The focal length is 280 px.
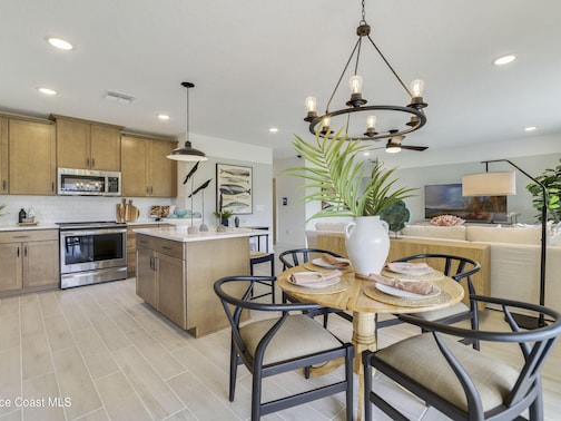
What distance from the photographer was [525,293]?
8.95 ft

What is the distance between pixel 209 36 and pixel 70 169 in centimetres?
340

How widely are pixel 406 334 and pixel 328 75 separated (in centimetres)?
260

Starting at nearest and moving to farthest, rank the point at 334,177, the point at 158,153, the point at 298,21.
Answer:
the point at 334,177 → the point at 298,21 → the point at 158,153

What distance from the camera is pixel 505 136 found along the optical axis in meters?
5.55

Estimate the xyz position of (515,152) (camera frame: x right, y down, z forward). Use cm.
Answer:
(504, -125, 581)

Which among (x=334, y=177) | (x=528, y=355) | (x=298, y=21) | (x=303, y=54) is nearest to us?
(x=528, y=355)

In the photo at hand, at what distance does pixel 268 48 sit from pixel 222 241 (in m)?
1.74

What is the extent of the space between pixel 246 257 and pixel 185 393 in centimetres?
125

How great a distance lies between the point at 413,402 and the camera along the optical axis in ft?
5.30

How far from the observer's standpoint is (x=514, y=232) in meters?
2.93

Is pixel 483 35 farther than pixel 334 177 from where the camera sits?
Yes

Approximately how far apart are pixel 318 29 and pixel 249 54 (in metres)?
0.69

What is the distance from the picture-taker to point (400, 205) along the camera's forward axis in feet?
8.78

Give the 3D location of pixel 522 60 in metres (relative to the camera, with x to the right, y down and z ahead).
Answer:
(2.29, -1.41, 2.56)

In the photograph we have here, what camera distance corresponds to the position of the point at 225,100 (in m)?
3.64

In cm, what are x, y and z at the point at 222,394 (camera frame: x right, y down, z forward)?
(-35, 113, 177)

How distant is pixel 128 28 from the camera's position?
2204mm

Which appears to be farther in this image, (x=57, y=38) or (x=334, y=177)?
(x=57, y=38)

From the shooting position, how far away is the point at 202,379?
194 centimetres

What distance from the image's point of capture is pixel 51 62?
2.75 metres

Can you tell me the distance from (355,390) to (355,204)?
3.77 feet
